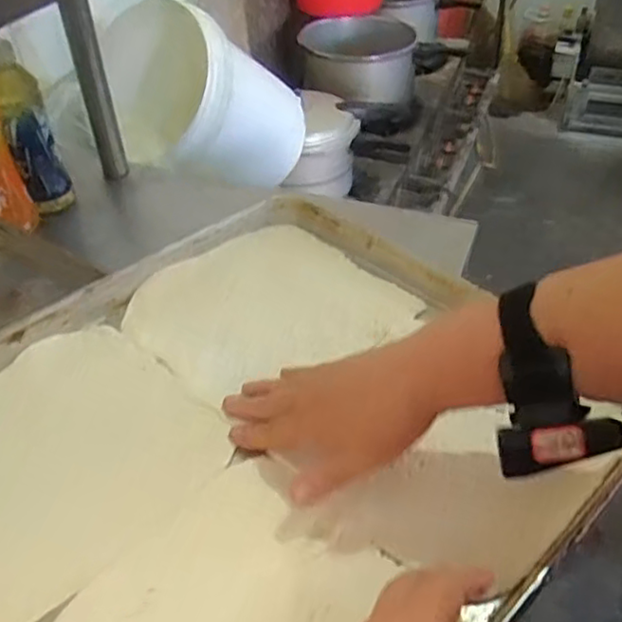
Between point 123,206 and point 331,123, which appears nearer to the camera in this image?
point 123,206

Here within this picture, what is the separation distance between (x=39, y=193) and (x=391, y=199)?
3.246 ft

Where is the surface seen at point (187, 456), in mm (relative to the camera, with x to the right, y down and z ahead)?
(-84, 99, 457)

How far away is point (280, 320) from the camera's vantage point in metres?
0.56

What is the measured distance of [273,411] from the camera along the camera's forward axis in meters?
0.45

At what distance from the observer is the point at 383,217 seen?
916mm

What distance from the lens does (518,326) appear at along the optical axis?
357 mm

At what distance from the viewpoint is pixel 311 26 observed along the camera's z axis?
1931 mm

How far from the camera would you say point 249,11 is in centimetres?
180.8

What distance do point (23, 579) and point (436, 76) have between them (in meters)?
2.09

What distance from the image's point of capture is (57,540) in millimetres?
411

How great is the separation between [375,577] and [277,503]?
78 mm

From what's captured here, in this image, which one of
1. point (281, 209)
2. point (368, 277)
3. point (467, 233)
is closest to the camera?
point (368, 277)

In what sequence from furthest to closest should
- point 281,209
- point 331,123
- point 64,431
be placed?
point 331,123 > point 281,209 > point 64,431

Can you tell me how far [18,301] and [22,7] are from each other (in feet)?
1.46

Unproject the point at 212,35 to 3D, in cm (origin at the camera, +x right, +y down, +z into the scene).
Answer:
(-17.0, -47.9, 119.1)

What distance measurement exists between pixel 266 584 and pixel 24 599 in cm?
13.7

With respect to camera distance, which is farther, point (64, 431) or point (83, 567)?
point (64, 431)

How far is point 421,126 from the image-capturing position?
6.928 feet

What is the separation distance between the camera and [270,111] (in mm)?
1355

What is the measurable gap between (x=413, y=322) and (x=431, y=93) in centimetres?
179.7

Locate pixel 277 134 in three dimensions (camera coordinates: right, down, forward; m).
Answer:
(-0.069, -0.367, 1.410)

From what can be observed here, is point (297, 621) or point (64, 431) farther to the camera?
point (64, 431)
